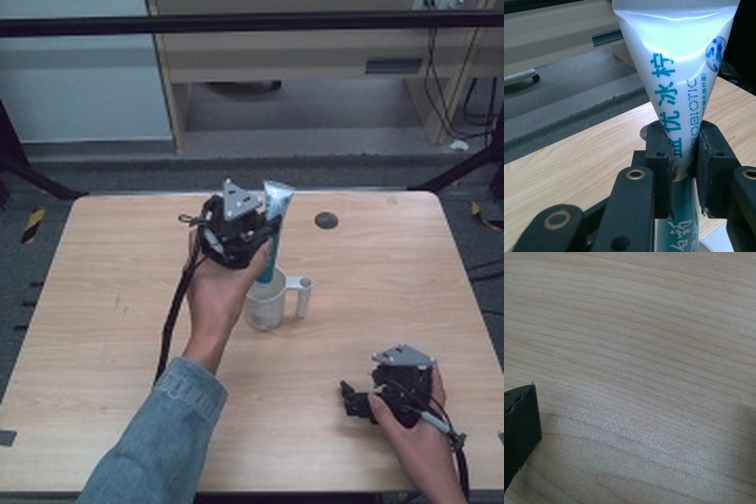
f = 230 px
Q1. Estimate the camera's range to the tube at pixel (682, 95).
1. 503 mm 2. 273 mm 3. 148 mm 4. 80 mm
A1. 4

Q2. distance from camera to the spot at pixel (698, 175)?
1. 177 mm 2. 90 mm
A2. 2

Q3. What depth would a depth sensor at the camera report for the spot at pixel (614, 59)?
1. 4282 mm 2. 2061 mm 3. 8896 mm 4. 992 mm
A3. 2

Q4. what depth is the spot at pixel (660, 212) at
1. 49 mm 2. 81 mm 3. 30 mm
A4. 2

